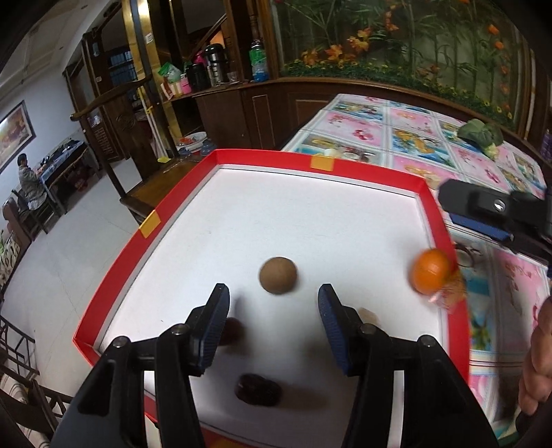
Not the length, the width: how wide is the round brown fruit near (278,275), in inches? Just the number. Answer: 1.0
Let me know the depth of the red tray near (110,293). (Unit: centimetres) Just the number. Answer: 12.6
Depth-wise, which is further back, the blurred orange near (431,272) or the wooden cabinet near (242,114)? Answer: wooden cabinet
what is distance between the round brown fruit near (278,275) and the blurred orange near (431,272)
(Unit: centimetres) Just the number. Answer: 10.7
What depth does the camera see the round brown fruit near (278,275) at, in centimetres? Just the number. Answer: 13.1
